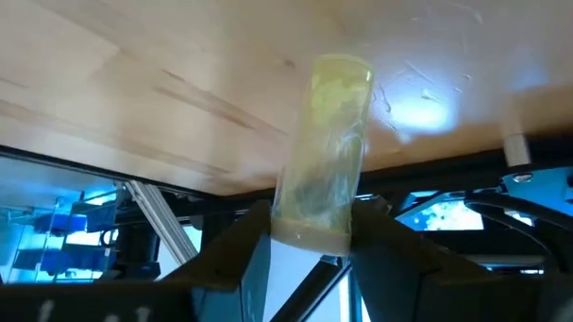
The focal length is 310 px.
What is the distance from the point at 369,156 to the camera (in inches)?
9.00

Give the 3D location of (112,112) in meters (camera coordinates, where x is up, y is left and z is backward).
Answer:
(0.027, 0.098, -0.170)

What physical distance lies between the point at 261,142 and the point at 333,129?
0.101 m

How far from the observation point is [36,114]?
0.570 ft

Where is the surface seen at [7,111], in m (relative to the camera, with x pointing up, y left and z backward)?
(0.028, 0.162, -0.172)

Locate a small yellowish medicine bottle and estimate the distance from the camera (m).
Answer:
(325, 149), 0.109 m

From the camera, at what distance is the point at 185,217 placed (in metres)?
0.370

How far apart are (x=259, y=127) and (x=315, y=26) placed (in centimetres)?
8.6

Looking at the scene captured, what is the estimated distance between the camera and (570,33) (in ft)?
0.341

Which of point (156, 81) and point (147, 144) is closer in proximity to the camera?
point (156, 81)

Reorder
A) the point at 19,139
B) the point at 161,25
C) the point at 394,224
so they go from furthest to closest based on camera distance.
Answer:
the point at 19,139 > the point at 161,25 > the point at 394,224

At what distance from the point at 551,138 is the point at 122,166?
0.316 m

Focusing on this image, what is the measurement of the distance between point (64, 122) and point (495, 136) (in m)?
0.263

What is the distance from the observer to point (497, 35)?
0.106 meters

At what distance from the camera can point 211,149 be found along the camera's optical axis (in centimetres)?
22.3

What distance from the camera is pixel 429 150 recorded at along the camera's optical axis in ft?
0.701

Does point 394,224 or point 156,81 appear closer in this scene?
point 394,224

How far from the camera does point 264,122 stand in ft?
0.581
